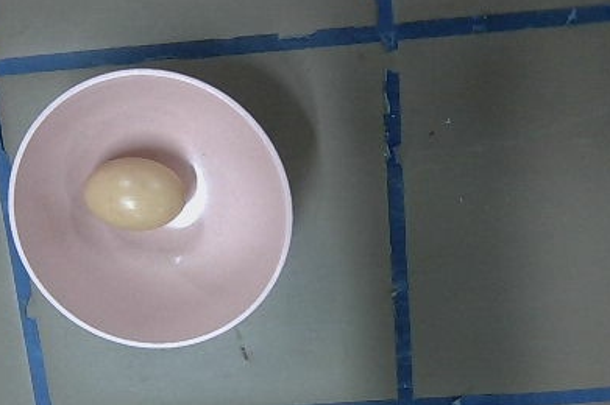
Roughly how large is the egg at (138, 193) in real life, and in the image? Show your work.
Real span ≈ 5.6 cm
Edge pixels: (83, 193), (184, 193)
Span in pixels = 184 − 83 = 101 px
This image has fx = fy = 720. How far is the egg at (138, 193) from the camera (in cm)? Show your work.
Distance = focal length × real span ÷ span in pixels = 720 × 5.6 ÷ 101 = 39.9 cm
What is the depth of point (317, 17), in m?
0.41
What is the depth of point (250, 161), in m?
0.41
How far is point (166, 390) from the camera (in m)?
0.47
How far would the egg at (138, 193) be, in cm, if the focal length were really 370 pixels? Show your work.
Distance = focal length × real span ÷ span in pixels = 370 × 5.6 ÷ 101 = 20.5 cm
